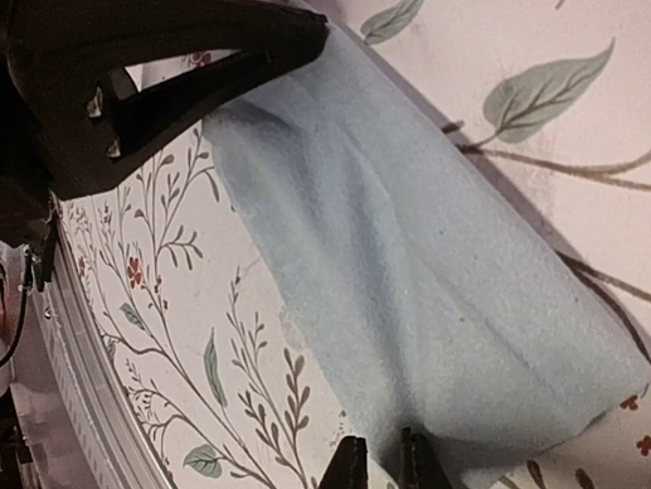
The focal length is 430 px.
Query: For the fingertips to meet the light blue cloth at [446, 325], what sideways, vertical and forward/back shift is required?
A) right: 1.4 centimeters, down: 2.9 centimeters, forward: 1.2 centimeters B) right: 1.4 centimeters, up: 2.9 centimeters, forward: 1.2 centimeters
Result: B
